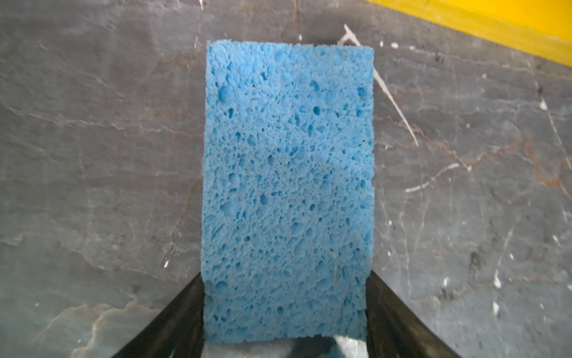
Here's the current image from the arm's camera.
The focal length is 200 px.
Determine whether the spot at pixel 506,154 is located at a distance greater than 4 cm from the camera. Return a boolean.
True
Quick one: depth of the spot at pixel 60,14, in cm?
9.8 cm
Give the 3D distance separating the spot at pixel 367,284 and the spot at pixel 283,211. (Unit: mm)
46 mm
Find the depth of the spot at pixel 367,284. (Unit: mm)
83 mm
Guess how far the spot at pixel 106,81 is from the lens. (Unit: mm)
98 mm
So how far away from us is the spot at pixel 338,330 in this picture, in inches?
3.2 in
